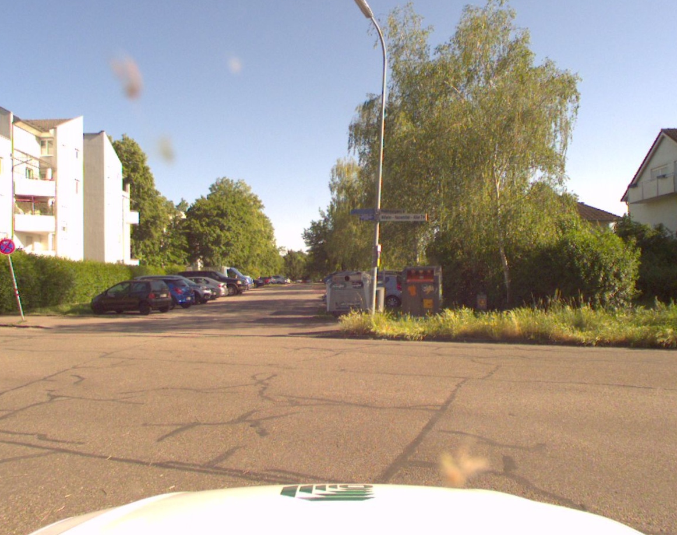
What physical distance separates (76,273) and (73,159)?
22.0 meters

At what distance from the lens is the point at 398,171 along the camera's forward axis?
2450 centimetres

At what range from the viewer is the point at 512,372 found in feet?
29.3

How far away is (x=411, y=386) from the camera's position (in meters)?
7.88

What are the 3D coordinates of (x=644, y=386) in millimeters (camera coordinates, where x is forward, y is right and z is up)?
(7705, 4084, -1564)

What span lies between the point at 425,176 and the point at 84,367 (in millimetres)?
20013

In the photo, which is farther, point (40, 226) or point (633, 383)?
point (40, 226)

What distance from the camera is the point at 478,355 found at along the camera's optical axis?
37.7 ft

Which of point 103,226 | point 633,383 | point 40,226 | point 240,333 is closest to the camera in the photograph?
point 633,383

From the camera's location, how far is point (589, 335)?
13.3 metres

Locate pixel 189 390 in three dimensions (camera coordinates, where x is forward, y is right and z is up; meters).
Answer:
(7.74, -2.08, -1.69)

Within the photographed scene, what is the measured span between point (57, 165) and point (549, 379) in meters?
47.1

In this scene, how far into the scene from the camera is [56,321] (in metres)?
21.6

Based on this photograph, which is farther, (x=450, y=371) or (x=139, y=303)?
(x=139, y=303)

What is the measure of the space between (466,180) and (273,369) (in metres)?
11.8

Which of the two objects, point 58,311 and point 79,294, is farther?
point 79,294

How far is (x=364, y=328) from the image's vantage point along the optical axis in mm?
15549

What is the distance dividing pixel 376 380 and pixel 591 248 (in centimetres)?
1206

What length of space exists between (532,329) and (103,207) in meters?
51.1

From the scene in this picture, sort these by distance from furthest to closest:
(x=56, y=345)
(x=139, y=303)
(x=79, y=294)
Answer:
(x=79, y=294) → (x=139, y=303) → (x=56, y=345)

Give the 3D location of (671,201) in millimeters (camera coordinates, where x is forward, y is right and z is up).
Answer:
(37756, 21699, 4208)

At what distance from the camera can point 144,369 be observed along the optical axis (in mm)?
9674

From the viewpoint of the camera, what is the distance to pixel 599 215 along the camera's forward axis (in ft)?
173
